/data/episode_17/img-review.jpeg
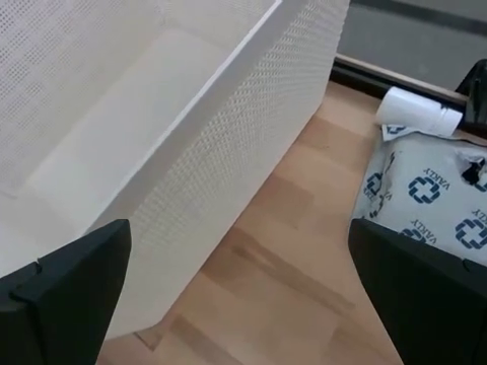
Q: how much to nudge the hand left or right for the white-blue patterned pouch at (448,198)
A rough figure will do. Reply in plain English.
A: 7 inches to the right or so.
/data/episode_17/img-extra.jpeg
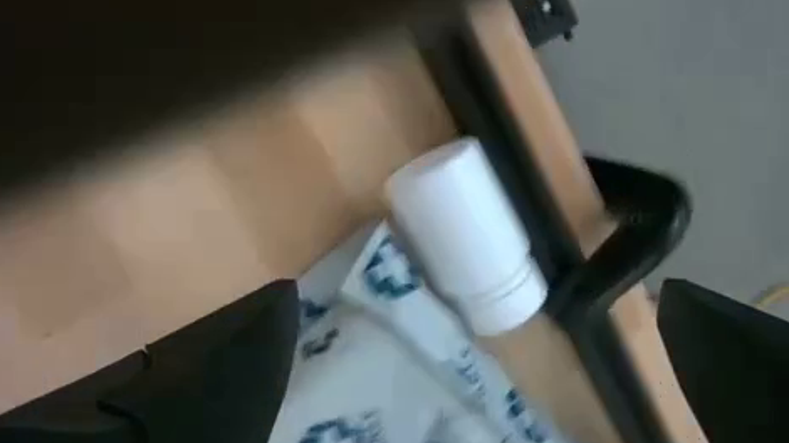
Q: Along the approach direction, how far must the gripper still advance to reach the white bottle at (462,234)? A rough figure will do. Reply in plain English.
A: I'd say 3 inches.
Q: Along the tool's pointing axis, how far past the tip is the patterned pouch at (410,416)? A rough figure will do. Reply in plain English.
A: Roughly 2 inches ahead of the tips.
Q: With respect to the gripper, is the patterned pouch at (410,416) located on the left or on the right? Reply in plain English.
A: For the patterned pouch at (410,416), it's left.
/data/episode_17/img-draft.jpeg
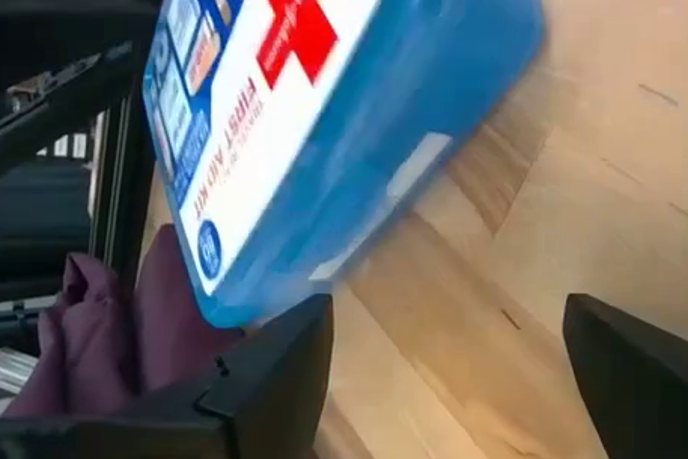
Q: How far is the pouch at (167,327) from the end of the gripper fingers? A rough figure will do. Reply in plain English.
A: 7 inches away.
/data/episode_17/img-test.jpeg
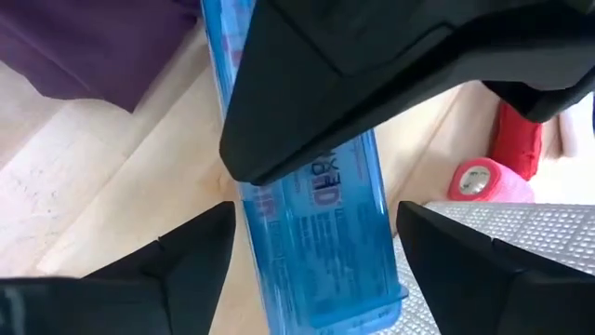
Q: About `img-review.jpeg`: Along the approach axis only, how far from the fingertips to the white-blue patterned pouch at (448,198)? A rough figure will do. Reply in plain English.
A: Looks like 6 inches.
